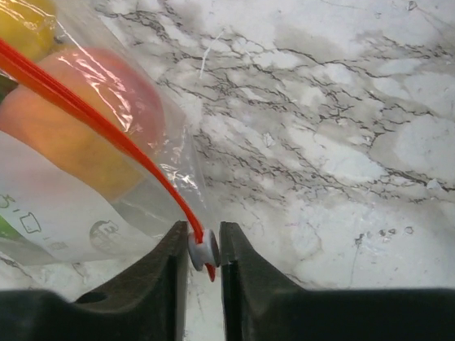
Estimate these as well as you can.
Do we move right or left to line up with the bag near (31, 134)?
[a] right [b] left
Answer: b
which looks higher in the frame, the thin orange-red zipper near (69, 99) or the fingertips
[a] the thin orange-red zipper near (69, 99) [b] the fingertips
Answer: a
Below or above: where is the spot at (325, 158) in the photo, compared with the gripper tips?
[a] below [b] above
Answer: b
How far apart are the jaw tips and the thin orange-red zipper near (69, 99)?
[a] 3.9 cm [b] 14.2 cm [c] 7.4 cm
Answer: c
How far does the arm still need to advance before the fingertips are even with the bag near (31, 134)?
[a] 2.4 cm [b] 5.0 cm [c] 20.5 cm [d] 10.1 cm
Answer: a
